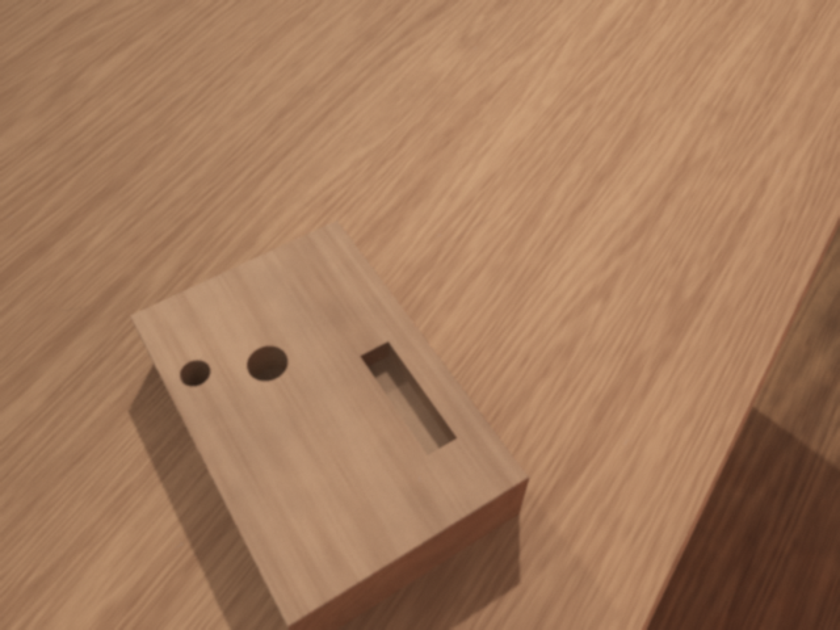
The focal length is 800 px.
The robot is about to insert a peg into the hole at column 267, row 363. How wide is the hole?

Approx. 2 centimetres.

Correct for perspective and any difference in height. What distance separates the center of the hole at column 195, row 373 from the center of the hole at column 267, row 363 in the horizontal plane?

Approx. 3 centimetres.

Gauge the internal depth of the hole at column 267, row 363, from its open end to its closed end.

Approx. 2 centimetres.

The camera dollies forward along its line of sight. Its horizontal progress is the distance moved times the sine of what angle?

Approx. 34 degrees.

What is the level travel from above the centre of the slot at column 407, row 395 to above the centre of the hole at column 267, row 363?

Approx. 7 centimetres.

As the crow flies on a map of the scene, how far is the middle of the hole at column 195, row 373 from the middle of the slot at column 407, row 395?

Approx. 10 centimetres.

